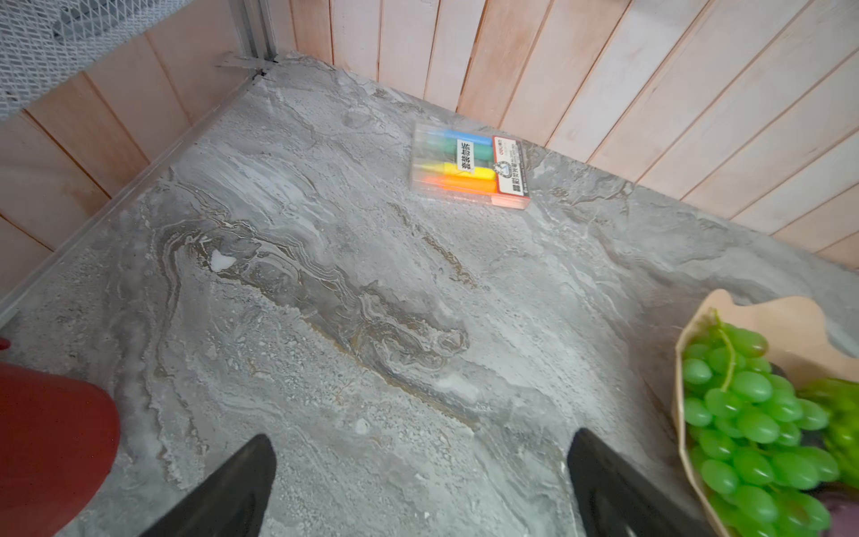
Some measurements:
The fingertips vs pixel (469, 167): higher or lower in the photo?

lower

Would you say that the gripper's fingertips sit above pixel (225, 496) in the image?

yes

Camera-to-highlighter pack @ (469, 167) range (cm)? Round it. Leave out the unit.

34

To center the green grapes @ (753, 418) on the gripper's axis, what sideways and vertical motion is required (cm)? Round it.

21 right, 7 down

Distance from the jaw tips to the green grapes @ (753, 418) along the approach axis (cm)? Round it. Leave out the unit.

7

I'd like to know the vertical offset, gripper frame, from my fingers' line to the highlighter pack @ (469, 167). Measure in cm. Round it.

4 up

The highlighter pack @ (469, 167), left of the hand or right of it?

right

